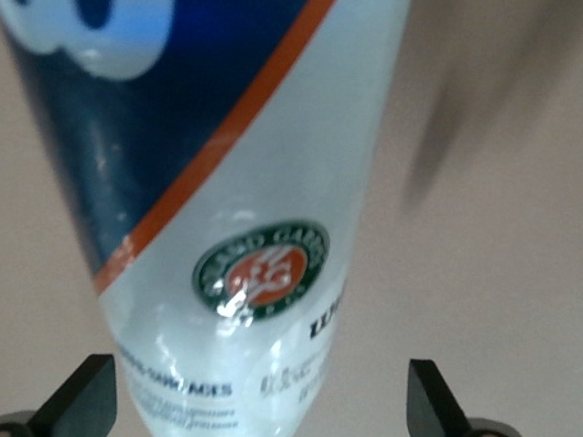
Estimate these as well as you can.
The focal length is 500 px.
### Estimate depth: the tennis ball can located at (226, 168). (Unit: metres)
0.084 metres

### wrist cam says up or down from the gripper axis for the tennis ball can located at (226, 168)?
up

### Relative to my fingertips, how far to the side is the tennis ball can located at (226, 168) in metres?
left by 0.001 metres

